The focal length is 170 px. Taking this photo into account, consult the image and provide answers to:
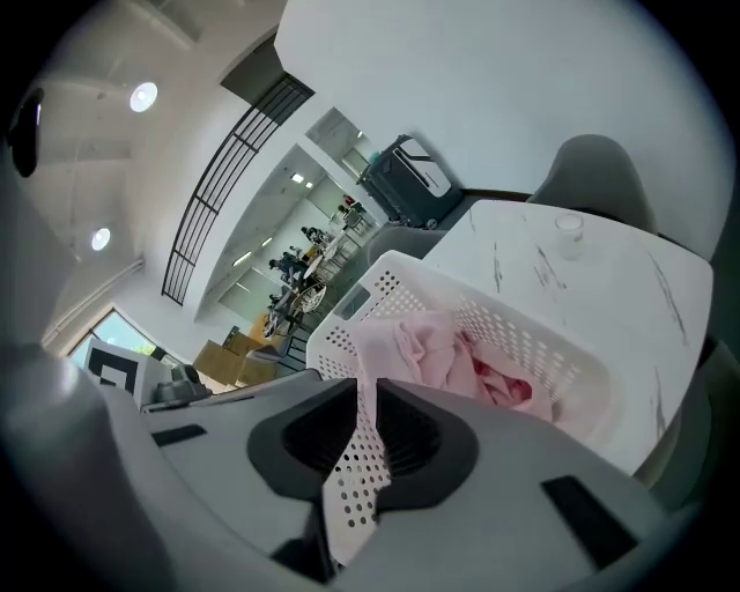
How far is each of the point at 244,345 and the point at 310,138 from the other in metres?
4.459

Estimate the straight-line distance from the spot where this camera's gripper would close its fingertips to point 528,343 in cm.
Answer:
14.8

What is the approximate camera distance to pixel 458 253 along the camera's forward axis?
49.2 cm

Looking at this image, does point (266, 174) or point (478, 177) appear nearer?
point (478, 177)

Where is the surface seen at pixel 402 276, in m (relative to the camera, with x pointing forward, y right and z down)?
(0.345, 0.067, -0.034)

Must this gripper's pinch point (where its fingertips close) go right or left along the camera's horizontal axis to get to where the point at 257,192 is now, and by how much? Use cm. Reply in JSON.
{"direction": "left", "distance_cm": 218.3}

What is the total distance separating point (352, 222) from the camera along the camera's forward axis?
4.342 m

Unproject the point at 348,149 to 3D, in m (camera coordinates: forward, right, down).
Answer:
(3.919, -0.559, -3.886)

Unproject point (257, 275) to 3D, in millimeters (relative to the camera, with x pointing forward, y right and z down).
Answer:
(4395, -3131, -505)

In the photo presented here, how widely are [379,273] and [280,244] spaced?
5.108m

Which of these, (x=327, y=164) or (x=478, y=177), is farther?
(x=327, y=164)

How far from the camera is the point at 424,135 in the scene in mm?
1488

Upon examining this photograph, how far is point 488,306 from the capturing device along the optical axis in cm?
14.6

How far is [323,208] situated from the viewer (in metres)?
4.464

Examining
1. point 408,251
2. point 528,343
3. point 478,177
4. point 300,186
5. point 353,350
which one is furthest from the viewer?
point 300,186

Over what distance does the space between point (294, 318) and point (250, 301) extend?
2936mm

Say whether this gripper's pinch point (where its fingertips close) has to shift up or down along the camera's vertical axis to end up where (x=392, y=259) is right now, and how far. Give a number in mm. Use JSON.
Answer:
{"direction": "up", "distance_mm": 118}

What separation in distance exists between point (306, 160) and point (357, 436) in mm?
4847

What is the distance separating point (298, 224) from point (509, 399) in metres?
5.188

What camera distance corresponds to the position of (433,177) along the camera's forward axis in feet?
5.742

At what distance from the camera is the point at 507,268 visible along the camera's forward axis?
0.344 m

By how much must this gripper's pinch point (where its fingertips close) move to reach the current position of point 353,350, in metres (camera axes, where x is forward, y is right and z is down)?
(0.278, -0.030, 0.077)

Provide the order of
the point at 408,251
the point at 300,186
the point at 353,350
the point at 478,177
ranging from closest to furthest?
the point at 353,350
the point at 408,251
the point at 478,177
the point at 300,186

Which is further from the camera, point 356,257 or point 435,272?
point 356,257

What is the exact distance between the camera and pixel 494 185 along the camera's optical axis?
1379 millimetres

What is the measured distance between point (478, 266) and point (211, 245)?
4754 millimetres

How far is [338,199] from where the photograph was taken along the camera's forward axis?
4406mm
